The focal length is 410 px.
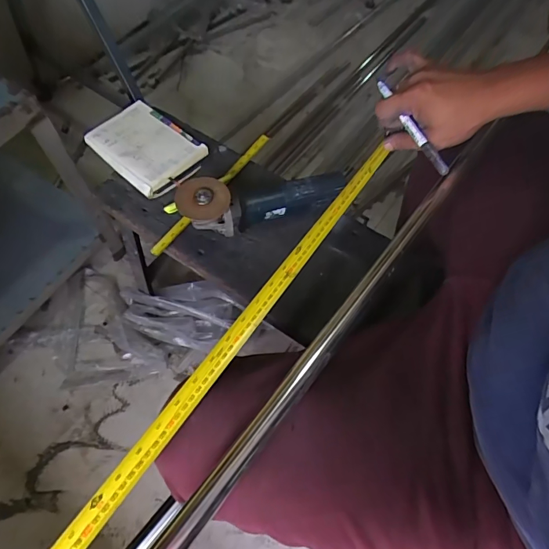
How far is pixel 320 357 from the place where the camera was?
400mm

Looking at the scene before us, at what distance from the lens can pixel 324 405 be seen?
40.0 centimetres

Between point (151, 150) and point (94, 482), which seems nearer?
point (151, 150)

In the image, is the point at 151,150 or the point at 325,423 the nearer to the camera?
the point at 325,423

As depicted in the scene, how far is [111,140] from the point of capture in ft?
2.618

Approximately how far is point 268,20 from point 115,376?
1267mm

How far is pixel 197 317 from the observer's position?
1.031 meters

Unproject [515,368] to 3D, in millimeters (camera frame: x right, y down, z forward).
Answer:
(204, 79, 346)

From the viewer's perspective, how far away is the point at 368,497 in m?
0.372

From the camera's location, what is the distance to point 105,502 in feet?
1.126

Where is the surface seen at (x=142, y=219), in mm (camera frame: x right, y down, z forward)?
(-244, -101, 755)

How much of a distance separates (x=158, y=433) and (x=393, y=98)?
44.1 centimetres

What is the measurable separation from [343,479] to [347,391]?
79 mm

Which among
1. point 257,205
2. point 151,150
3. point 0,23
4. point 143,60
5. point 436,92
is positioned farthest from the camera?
point 143,60

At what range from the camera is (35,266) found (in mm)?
1085

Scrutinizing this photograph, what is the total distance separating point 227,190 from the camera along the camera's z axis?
0.672m

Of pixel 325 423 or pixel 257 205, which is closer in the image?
pixel 325 423

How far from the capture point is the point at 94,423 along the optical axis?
97.2 cm

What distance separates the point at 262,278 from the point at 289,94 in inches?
34.11

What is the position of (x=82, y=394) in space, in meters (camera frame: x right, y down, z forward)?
(-0.469, 0.293, 0.999)

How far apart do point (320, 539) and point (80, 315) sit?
887mm

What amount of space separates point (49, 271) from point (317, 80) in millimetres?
1012

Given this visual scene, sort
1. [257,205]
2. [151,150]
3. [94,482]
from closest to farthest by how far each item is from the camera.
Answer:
[257,205] → [151,150] → [94,482]
